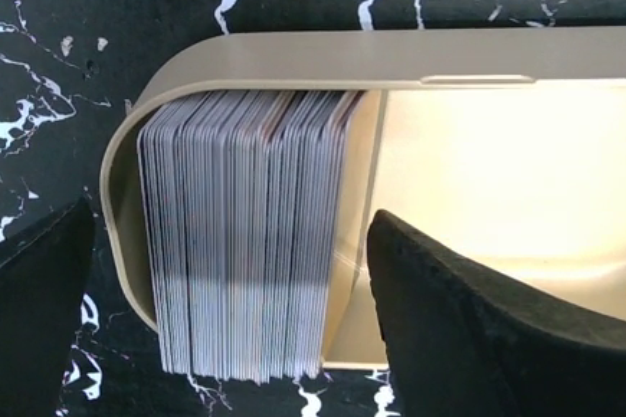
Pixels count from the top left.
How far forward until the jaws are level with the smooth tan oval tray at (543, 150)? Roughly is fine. Roughly 0.03 metres.
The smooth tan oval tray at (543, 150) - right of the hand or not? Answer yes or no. Yes
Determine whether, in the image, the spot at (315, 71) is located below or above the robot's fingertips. Above.
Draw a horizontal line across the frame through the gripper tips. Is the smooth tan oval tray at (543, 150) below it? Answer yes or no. No.
